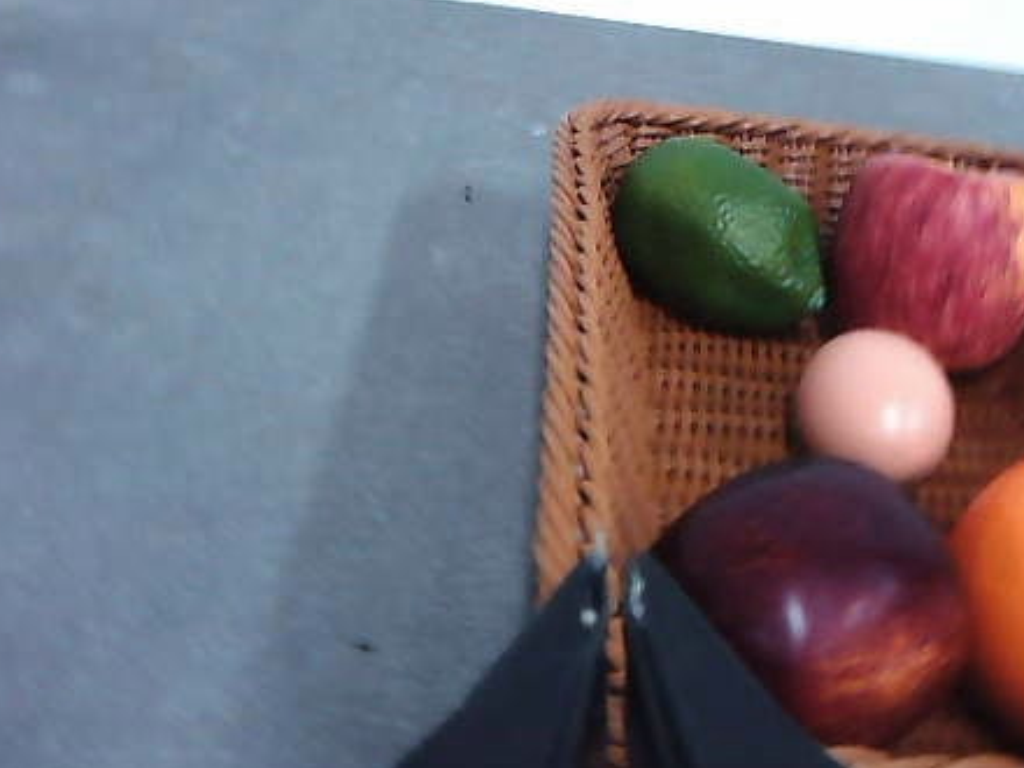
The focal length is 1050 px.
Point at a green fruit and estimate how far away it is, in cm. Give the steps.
Pixel: (717, 240)
Opposite edges: (625, 183), (822, 303)
Apparent size = √((822 - 625)² + (303 - 183)²) = 231 px
Physical size ≈ 7.9 cm
Depth = focal length · physical size / apparent size = 1050 · 7.9 / 231 = 35.9 cm
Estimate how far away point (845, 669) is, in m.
0.197
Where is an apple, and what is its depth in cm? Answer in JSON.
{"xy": [946, 243], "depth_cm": 33.5}
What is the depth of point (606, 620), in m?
0.110
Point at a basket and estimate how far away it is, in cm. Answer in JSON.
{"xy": [659, 406], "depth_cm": 33.7}
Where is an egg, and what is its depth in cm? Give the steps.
Pixel: (871, 392)
Opposite edges: (804, 374), (953, 428)
Apparent size = √((953 - 804)² + (428 - 374)²) = 158 px
Physical size ≈ 4.4 cm
Depth = focal length · physical size / apparent size = 1050 · 4.4 / 158 = 29.2 cm
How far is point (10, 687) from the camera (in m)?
0.232
